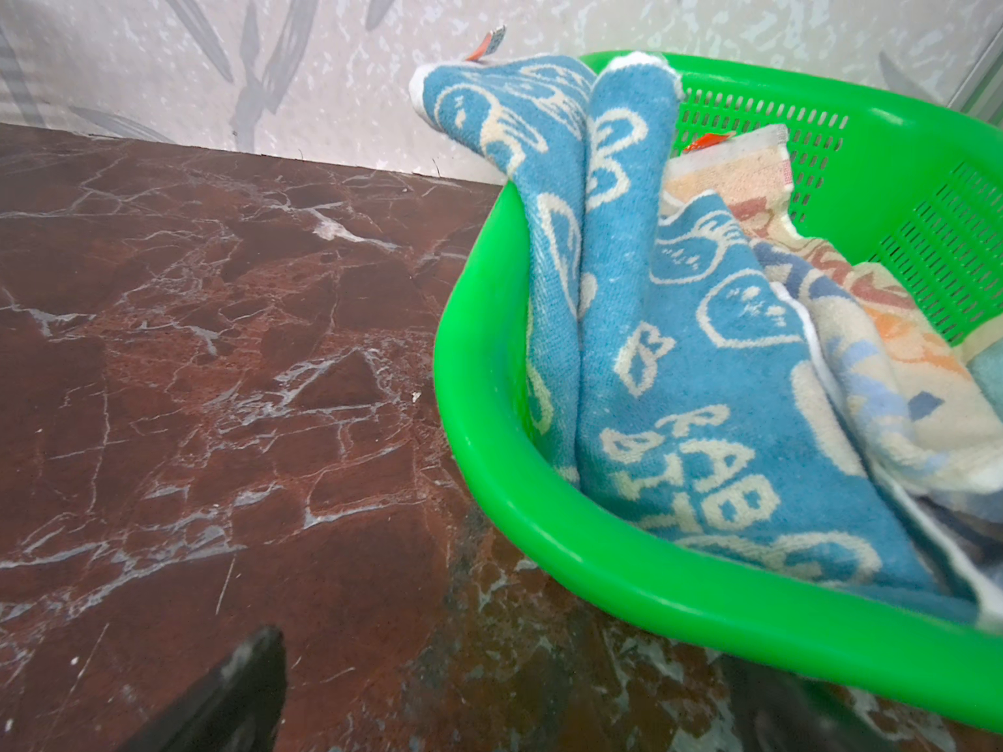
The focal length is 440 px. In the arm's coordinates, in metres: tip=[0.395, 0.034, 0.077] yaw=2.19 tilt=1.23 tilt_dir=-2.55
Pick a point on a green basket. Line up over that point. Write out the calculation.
Green basket: pixel (927, 194)
Where the gripper would land: (479, 715)
Offset right in the image ≈ 0.282 m
Offset up in the image ≈ 0.254 m
Image right, in the arm's axes = (cos(yaw), sin(yaw)) = (cos(2.19), sin(2.19)) = (-0.580, 0.814)
Image up, in the arm's axes = (-sin(yaw), cos(yaw)) = (-0.814, -0.580)
Move = offset right × image right + offset up × image up = 0.282 × (-0.580, 0.814) + 0.254 × (-0.814, -0.580) = (-0.370, 0.082) m
Target = tip + move = (0.395, 0.034) + (-0.370, 0.082) = (0.025, 0.116) m
Length of the move = √((-0.370)² + 0.082²) = 0.379 m
Lined up before the move (within 0.02 m)? 0.379 ≥ 0.02, so no
